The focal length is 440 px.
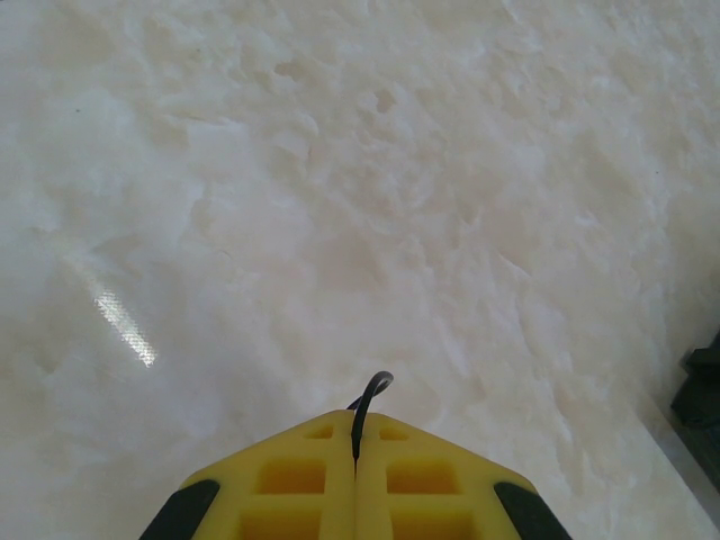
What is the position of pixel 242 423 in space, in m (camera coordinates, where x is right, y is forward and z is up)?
(-0.041, 0.165, -0.056)

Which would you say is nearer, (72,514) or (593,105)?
(72,514)

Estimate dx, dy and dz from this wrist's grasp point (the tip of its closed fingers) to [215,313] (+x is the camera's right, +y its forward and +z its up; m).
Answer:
(-0.053, 0.076, 0.019)

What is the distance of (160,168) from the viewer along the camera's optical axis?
0.174 m

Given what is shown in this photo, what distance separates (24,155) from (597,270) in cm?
27.7

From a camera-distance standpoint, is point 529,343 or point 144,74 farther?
point 529,343

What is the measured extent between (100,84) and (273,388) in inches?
5.41

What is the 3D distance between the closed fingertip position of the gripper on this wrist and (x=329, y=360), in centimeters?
8.9

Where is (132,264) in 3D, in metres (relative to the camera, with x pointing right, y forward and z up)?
(-0.081, 0.163, 0.003)

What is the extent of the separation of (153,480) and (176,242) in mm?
85

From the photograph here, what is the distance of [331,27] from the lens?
21.9cm

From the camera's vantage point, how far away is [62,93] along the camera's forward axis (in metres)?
0.167

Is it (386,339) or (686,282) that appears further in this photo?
(686,282)

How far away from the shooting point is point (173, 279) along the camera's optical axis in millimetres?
167

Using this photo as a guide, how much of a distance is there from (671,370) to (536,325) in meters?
0.100

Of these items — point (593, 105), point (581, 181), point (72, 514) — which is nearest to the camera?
point (72, 514)

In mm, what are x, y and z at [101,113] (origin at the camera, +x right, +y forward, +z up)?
(-98, 171, 63)

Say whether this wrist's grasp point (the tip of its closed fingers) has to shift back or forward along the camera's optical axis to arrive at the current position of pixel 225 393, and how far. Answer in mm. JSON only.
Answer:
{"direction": "forward", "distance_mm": 71}

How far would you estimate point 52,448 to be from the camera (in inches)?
5.59

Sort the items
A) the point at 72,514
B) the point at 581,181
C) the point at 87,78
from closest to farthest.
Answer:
the point at 72,514
the point at 87,78
the point at 581,181

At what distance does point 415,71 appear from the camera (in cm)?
23.3

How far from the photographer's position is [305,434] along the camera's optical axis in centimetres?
8.0

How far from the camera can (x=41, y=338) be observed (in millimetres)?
147

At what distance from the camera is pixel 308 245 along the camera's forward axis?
19.0cm

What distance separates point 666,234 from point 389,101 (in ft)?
0.654

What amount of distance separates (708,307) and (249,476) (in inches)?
12.66

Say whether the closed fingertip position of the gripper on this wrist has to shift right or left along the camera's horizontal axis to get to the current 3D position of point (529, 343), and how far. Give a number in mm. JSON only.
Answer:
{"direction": "right", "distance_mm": 88}
